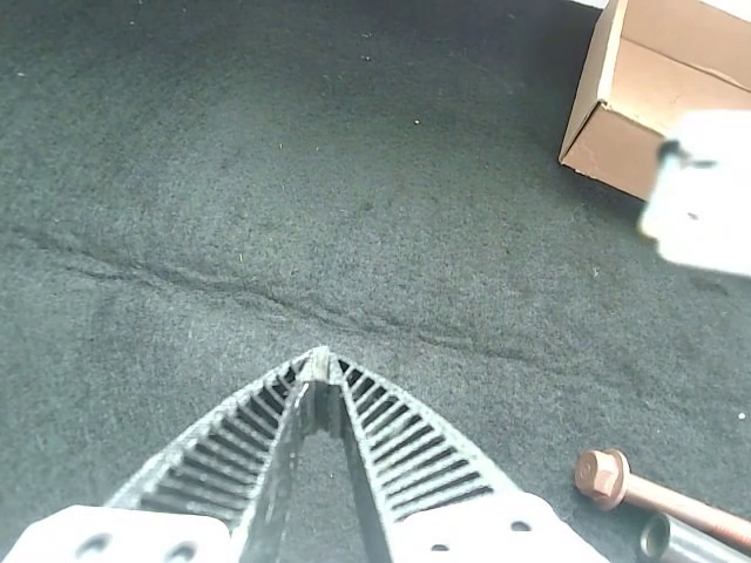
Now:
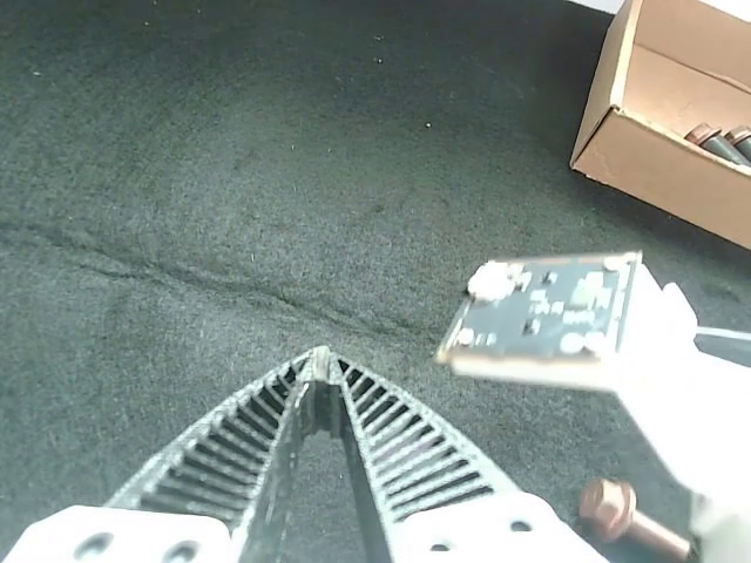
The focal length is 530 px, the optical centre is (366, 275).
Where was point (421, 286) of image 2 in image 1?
[411, 284]
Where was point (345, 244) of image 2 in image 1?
[334, 243]
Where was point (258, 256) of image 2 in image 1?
[247, 256]
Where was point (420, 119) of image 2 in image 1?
[409, 116]
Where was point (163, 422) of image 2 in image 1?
[152, 424]
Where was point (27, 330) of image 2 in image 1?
[13, 333]
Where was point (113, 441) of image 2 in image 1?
[101, 444]
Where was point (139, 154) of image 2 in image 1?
[125, 154]
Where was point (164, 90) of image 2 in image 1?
[150, 90]
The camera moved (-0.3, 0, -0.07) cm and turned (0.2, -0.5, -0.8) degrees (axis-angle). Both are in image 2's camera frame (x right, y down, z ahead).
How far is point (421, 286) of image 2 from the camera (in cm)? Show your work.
Same point in image 1: (411, 284)
Lens distortion: small
With the camera's turn undone = (411, 284) rotated by (-0.2, 0.5, 0.8) degrees = (416, 287)
Parallax in x = 416 − 421 = -5 px, too small to triangulate
Estimated depth ≈ 26.4 cm
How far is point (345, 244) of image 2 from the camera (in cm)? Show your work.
Same point in image 1: (334, 243)
Lens distortion: small
With the camera's turn undone = (334, 243) rotated by (-0.2, 0.5, 0.8) degrees = (339, 244)
Parallax in x = 339 − 345 = -6 px, too small to triangulate
Estimated depth ≈ 26.6 cm
